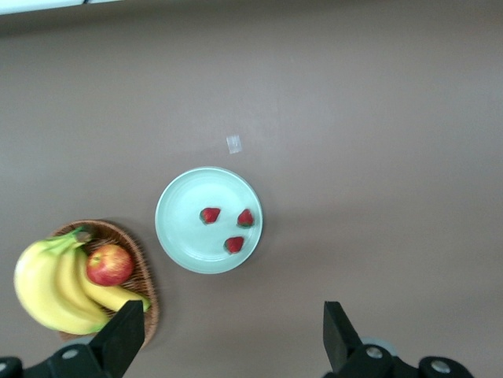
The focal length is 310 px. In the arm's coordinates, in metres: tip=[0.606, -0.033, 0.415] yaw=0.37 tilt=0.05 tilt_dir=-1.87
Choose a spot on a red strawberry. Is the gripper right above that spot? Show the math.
Red strawberry: at (233, 244)
Where the gripper would land: (255, 198)
Gap right in the image ≈ -0.044 m
Gap up in the image ≈ -0.085 m
Image right, in the arm's axes = (cos(yaw), sin(yaw)) = (cos(0.37), sin(0.37)) = (0.932, 0.362)
Image up, in the arm's axes = (-sin(yaw), cos(yaw)) = (-0.362, 0.932)
Move = gap right × image right + gap up × image up = -0.044 × (0.932, 0.362) + (-0.085) × (-0.362, 0.932) = (-0.010, -0.095) m
New position = tip + move = (0.606, -0.033) + (-0.010, -0.095) = (0.596, -0.128) m
Distance to move = √((-0.010)² + (-0.095)²) = 0.096 m
Lined up (within 0.02 m)? 0.096 ≥ 0.02, so no
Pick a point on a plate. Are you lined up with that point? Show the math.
Plate: at (191, 242)
Where the gripper would land: (255, 198)
Gap right in the image ≈ -0.126 m
Gap up in the image ≈ -0.085 m
Image right, in the arm's axes = (cos(yaw), sin(yaw)) = (cos(0.37), sin(0.37)) = (0.932, 0.362)
Image up, in the arm's axes = (-sin(yaw), cos(yaw)) = (-0.362, 0.932)
Move = gap right × image right + gap up × image up = -0.126 × (0.932, 0.362) + (-0.085) × (-0.362, 0.932) = (-0.087, -0.125) m
New position = tip + move = (0.606, -0.033) + (-0.087, -0.125) = (0.519, -0.158) m
Distance to move = √((-0.087)² + (-0.125)²) = 0.152 m
Lined up (within 0.02 m)? 0.152 ≥ 0.02, so no
